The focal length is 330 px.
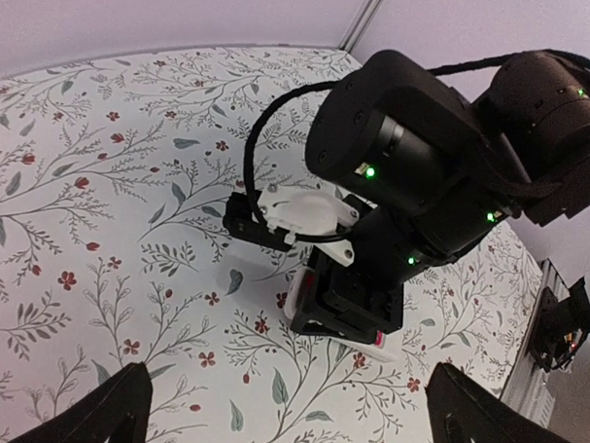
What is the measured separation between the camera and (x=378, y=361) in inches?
12.19

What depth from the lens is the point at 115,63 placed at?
39.9cm

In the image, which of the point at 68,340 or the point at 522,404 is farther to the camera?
the point at 522,404

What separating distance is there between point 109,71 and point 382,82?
1.399ft

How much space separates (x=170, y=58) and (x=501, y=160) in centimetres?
48.9

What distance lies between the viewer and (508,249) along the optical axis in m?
0.551

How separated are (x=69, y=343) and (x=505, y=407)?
0.273 metres

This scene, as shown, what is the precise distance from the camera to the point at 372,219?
21.8cm

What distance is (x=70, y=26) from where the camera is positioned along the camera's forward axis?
34.0cm

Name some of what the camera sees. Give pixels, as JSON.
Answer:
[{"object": "remote control", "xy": [295, 302]}]

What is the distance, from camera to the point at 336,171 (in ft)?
0.466

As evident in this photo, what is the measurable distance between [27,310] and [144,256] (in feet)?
0.383

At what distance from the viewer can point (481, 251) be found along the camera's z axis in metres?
0.501

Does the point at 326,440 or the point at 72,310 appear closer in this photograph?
the point at 72,310

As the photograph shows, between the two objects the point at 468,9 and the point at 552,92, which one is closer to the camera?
the point at 552,92

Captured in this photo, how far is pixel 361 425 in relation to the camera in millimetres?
264

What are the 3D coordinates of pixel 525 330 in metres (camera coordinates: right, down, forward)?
(0.383, 0.181, 0.440)

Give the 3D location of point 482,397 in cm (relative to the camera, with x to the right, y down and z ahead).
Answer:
(4.9, 4.6, 6.9)
